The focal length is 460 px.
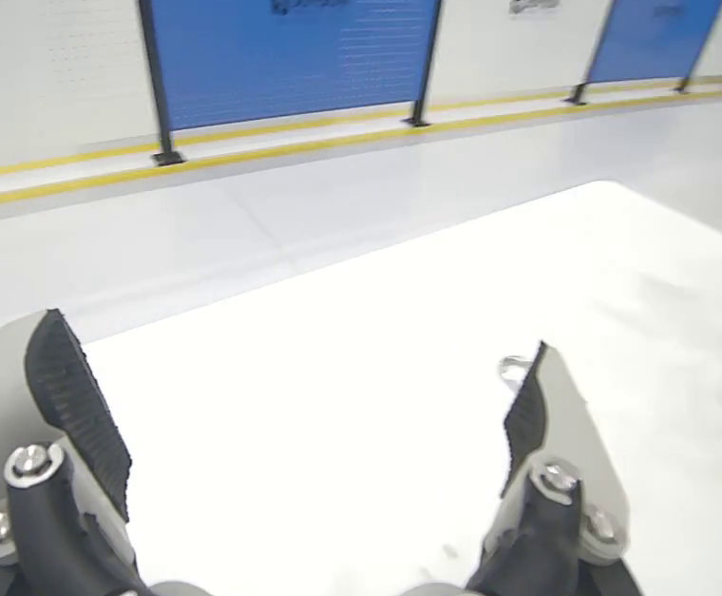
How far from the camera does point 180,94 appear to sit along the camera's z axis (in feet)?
6.381

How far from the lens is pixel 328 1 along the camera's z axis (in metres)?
2.066

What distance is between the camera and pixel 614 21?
10.160 ft

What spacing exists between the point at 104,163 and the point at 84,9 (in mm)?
585

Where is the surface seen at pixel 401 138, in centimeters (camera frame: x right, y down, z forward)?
(21.5, -85.9, 252.4)

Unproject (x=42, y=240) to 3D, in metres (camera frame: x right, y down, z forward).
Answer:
(-1.136, -0.209, 1.514)

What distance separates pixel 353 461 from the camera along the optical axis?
0.334m

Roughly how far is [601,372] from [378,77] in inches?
92.14

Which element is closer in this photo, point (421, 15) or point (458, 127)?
point (421, 15)

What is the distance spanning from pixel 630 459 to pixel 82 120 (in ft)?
7.039

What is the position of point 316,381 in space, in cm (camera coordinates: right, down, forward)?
(-3.9, 7.3, 39.3)

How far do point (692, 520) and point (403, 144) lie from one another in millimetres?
2324

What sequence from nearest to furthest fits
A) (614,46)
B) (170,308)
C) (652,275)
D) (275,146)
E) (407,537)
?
(407,537) < (652,275) < (170,308) < (275,146) < (614,46)

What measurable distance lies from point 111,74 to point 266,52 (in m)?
0.673

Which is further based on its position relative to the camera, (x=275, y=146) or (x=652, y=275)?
(x=275, y=146)

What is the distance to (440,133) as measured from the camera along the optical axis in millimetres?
2640

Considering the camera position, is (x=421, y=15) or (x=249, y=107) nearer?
(x=249, y=107)

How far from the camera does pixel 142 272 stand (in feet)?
4.766

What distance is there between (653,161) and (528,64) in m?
0.943

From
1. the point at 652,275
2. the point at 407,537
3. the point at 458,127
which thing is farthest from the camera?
the point at 458,127

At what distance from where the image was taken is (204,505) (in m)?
0.290

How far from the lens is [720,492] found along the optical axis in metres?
0.354

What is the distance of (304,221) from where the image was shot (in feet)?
5.862
